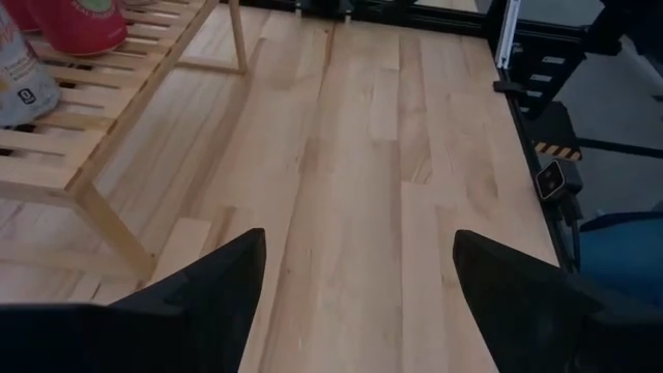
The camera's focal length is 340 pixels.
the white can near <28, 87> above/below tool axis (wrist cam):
up 4.3 cm
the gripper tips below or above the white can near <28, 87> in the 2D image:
below
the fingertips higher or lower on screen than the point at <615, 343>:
higher
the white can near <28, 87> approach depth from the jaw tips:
15.3 cm
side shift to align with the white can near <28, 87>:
left 23.2 cm
